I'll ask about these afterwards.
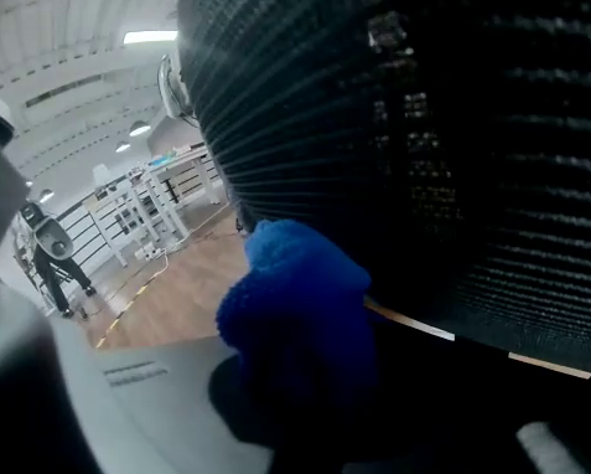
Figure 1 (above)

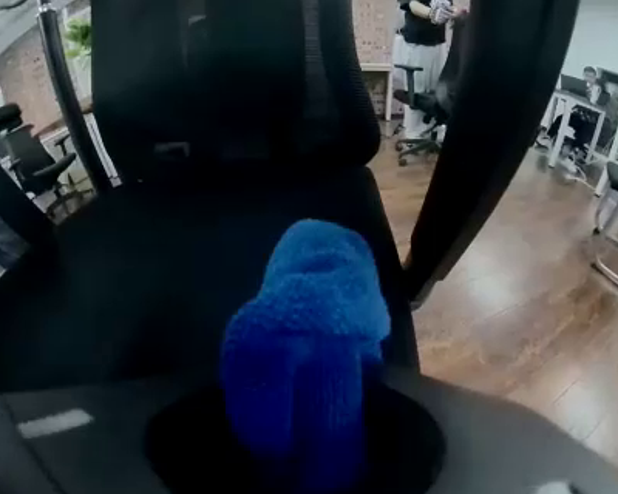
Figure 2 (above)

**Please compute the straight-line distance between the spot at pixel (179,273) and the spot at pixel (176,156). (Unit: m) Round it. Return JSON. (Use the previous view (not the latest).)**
{"answer_m": 1.2}

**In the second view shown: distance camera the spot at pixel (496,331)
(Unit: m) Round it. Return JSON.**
{"answer_m": 0.6}

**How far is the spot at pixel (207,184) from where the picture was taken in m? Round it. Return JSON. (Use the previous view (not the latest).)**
{"answer_m": 2.5}

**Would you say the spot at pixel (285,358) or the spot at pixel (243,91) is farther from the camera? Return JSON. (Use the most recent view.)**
{"answer": "spot at pixel (243,91)"}

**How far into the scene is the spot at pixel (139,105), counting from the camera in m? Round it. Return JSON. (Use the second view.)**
{"answer_m": 0.3}

